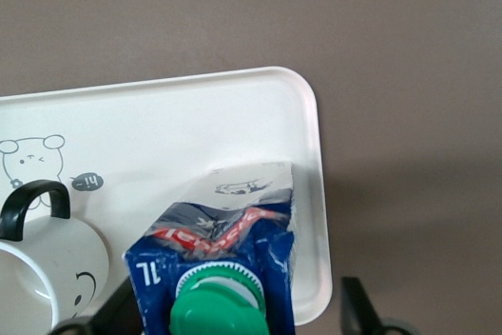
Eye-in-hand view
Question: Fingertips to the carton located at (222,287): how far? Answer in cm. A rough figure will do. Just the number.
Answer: 5

